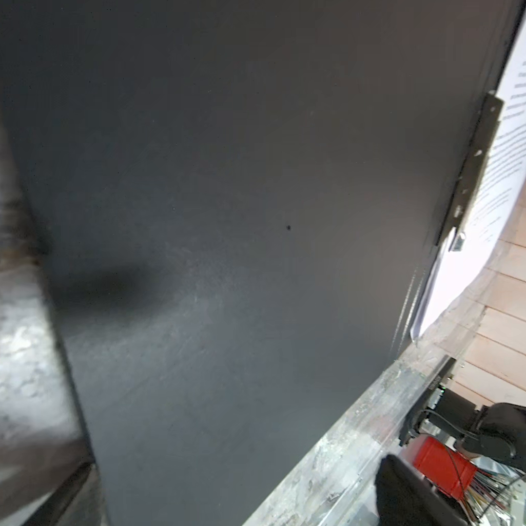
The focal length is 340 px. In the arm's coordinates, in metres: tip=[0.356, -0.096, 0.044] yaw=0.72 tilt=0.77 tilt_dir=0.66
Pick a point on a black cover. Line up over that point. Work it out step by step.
Black cover: pixel (240, 111)
Where the gripper would land: (171, 412)
Gap right in the image ≈ 0.023 m
Gap up in the image ≈ 0.084 m
Image right, in the arm's axes = (cos(yaw), sin(yaw)) = (cos(0.72), sin(0.72)) = (0.752, 0.659)
Image up, in the arm's axes = (-sin(yaw), cos(yaw)) = (-0.659, 0.752)
Move = gap right × image right + gap up × image up = 0.023 × (0.752, 0.659) + 0.084 × (-0.659, 0.752) = (-0.038, 0.078) m
Goal = tip + move = (0.356, -0.096) + (-0.038, 0.078) = (0.318, -0.018) m
Length of the move = √((-0.038)² + 0.078²) = 0.087 m
Already lined up (within 0.02 m)? 0.087 ≥ 0.02, so no
